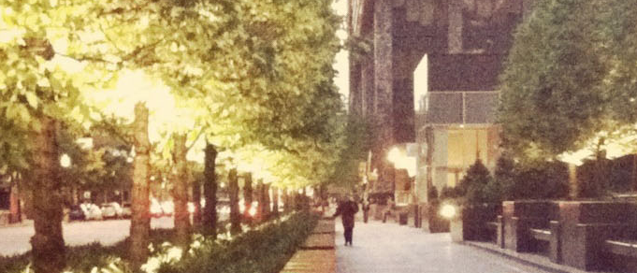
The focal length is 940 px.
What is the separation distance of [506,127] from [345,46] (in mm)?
20566

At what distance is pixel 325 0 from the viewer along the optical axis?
2010 cm

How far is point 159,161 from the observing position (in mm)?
22640

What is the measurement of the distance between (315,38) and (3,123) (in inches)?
343

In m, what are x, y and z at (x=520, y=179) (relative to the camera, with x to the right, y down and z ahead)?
(7.45, 1.57, 34.31)

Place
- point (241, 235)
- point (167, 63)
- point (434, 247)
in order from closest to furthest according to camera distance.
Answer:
point (167, 63), point (241, 235), point (434, 247)

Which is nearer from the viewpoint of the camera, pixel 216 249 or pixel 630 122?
pixel 216 249

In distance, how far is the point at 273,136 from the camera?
2190 centimetres

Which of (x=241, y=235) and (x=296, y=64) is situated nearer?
(x=296, y=64)

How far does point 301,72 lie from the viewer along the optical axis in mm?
18084

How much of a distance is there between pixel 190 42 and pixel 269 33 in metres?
6.29

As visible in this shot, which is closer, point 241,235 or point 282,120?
point 282,120

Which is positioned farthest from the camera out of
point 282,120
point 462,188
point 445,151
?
point 445,151

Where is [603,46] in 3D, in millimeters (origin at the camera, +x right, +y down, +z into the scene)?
(8949, -2830, 29018)

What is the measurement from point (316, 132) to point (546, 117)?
12709 mm

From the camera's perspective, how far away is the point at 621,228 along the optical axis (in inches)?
808

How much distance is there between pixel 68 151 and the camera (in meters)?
65.3

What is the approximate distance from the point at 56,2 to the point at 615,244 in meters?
14.2

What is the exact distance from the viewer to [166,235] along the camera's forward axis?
25.5 meters

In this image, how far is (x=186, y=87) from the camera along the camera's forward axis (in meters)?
11.1

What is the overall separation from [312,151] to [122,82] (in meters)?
23.0

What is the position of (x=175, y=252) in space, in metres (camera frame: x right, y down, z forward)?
(-2.74, 2.23, 18.12)

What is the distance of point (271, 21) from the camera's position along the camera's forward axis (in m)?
16.5
